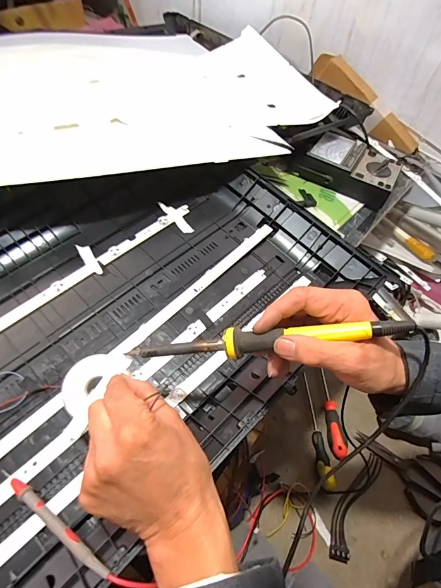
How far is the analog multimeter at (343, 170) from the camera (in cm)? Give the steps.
Opposite edges: (298, 145), (393, 189)
True span ≈ 19.6 cm
Span in the image = √((393 − 298)² + (189 − 145)²) = 105 px
Focal length ≈ 360 px
Depth = focal length × true span ÷ span in the image = 360 × 19.6 ÷ 105 = 67.2 cm
